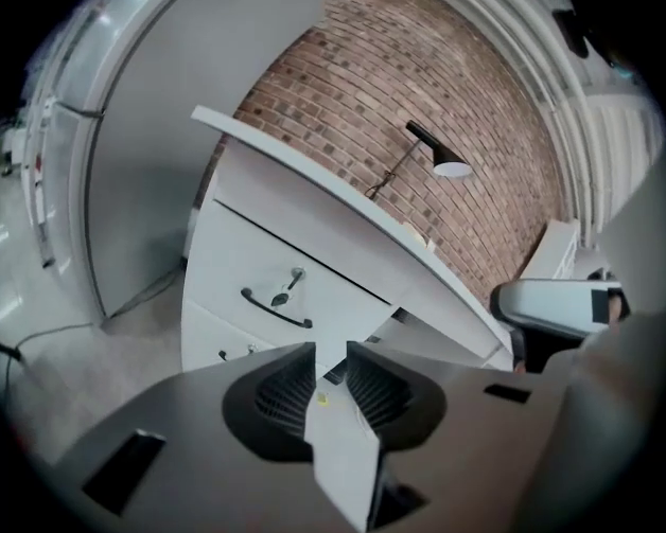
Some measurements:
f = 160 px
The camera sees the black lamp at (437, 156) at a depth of 46 cm.
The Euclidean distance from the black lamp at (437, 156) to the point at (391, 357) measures 69 cm.
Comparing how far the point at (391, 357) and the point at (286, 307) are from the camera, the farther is the point at (286, 307).
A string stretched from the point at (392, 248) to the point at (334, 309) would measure 12 cm.
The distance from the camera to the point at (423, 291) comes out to 23 cm.
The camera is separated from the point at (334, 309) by 24 cm.
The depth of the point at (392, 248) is 20 cm.
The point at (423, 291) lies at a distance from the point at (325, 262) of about 16 cm.
